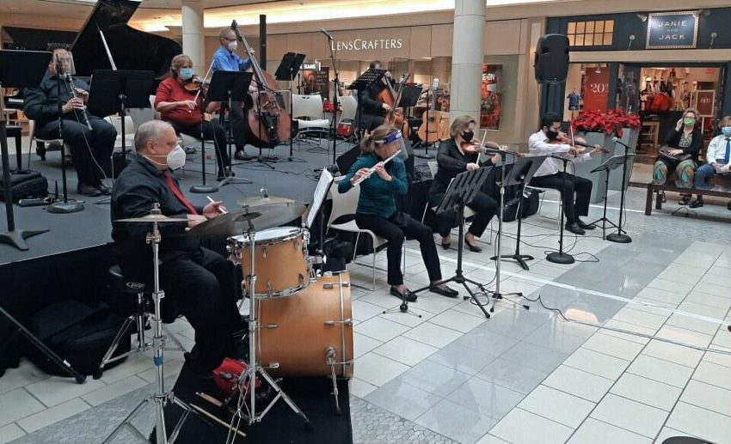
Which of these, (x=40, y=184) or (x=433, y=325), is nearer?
(x=433, y=325)

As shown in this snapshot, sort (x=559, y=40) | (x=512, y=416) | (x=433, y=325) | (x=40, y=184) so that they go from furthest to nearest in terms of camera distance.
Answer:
(x=559, y=40)
(x=40, y=184)
(x=433, y=325)
(x=512, y=416)

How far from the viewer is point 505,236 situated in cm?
698

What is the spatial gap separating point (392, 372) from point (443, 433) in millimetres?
696

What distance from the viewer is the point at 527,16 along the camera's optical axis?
12344 mm

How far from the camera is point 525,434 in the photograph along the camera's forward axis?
3012 mm

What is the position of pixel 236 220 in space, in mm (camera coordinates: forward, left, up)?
(2629, 540, 7)

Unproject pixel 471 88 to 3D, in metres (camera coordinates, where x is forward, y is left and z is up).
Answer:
(9.38, -1.59, 2.00)

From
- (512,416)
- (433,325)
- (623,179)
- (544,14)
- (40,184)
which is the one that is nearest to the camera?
(512,416)

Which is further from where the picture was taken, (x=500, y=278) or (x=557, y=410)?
(x=500, y=278)

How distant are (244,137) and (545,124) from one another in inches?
137

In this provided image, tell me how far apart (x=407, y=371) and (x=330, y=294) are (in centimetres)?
78

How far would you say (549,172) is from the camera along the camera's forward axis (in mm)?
7199

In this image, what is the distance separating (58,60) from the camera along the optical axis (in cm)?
473

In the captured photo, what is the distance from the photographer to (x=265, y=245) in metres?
2.99

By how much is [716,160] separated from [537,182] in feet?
8.93

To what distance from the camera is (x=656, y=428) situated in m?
3.08

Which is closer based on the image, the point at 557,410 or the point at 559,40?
the point at 557,410

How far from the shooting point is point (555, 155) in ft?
22.7

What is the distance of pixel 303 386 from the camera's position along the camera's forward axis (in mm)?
3381

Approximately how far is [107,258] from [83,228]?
0.49 metres

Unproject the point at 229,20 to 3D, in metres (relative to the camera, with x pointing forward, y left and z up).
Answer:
(16.81, 3.66, 5.43)

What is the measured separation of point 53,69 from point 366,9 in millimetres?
10064
